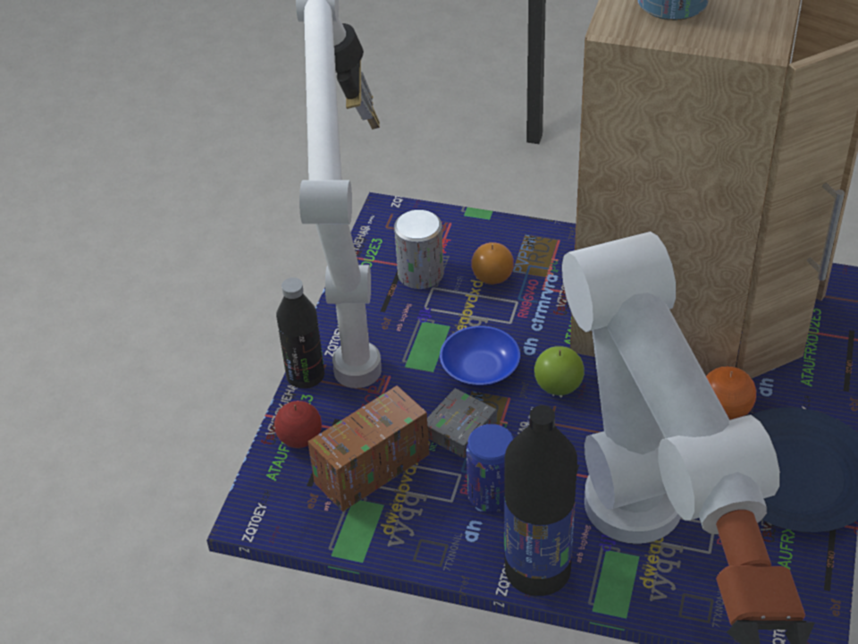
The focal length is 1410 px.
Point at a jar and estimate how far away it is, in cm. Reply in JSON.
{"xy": [487, 467], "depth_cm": 186.9}
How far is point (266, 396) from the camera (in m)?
3.216
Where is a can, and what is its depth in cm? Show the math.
Pixel: (419, 249)
Edges: (417, 210), (420, 288)
Size in pixels = sqrt((420 - 417)^2 + (288 - 210)^2) = 78 px
Actual size: about 12.4 cm
Depth = focal length * actual size / size in pixels = 1410 * 12.4 / 78 = 224.2 cm
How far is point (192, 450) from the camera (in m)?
3.113
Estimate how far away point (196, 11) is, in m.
4.345
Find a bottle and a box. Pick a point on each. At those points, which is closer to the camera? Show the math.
Bottle: pixel (539, 505), depth: about 170.4 cm
Box: pixel (458, 420), depth: about 202.0 cm
Depths: 170.4 < 202.0
Closer: bottle
